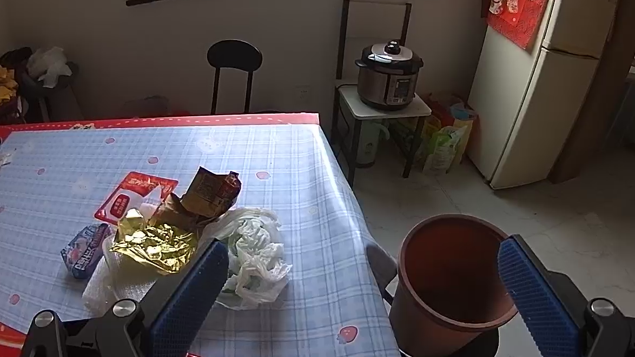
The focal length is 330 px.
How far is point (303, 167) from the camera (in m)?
0.691
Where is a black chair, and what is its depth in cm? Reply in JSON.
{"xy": [234, 54], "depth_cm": 119.1}
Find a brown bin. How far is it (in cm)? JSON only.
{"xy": [450, 281], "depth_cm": 70.2}
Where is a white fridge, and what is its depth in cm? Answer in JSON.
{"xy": [545, 64], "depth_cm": 132.3}
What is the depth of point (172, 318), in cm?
7.2
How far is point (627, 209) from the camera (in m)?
1.740
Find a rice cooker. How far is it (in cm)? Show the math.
Location: (389, 75)
Edges: (377, 109), (395, 41)
Span in pixels = sqrt((395 - 377)**2 + (109 - 41)**2) = 70 px
Actual span ~ 32.3 cm
Depth = focal length * actual span / span in pixels = 330 * 32.3 / 70 = 152.3 cm
